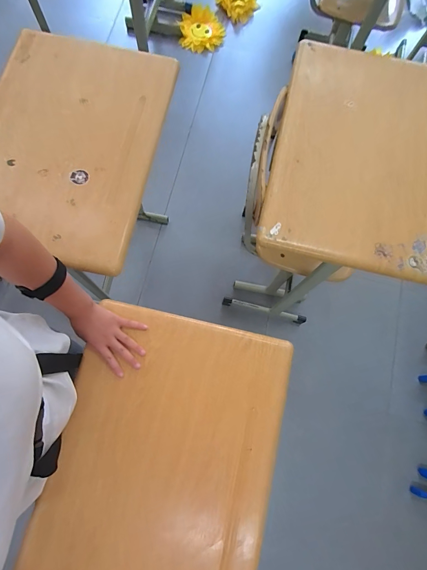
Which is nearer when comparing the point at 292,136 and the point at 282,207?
the point at 282,207

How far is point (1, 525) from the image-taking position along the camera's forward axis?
0.22 metres

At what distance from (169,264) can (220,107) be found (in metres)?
1.02

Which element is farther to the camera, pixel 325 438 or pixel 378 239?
pixel 325 438

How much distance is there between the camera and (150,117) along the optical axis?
0.77 meters

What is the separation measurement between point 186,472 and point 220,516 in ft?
0.31

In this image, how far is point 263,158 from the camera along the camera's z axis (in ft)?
2.43

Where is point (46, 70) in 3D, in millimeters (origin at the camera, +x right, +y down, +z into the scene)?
(-425, -539, 791)

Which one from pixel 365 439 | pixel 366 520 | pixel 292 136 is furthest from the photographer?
pixel 365 439

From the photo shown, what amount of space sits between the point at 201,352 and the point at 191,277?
0.89 m

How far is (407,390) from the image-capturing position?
140.8 centimetres

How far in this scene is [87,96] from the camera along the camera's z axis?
0.76 m

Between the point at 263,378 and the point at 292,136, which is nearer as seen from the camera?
the point at 263,378

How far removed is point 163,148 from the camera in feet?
5.62

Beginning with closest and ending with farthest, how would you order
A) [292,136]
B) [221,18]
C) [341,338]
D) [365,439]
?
[292,136] < [365,439] < [341,338] < [221,18]

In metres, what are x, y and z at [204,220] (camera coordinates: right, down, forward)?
(-0.052, -0.338, 1.634)

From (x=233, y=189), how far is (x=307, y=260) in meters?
0.89

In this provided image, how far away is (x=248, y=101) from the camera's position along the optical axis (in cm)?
184.0

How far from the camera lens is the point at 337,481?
1.37m

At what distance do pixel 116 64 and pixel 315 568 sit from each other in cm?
203.0

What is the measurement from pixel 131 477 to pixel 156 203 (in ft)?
4.28

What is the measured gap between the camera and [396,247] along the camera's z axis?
675 mm

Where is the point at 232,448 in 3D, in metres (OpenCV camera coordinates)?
(0.036, 0.311, 0.535)
